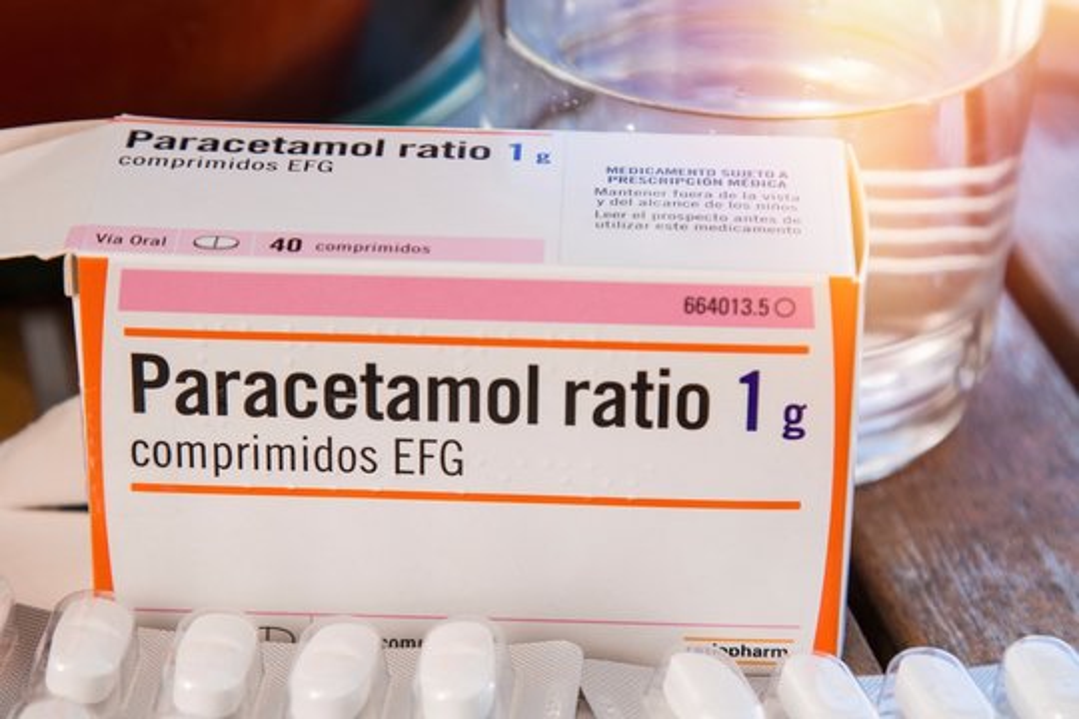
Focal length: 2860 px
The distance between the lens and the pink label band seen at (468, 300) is sixteen inches.
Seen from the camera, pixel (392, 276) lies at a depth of sixteen inches.
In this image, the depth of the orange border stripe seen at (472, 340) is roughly sixteen inches.
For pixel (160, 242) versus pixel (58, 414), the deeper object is pixel (58, 414).
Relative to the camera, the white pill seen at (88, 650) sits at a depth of sixteen inches.
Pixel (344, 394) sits seventeen inches from the camera.
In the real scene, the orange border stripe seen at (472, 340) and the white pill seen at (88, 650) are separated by three inches, point to point.
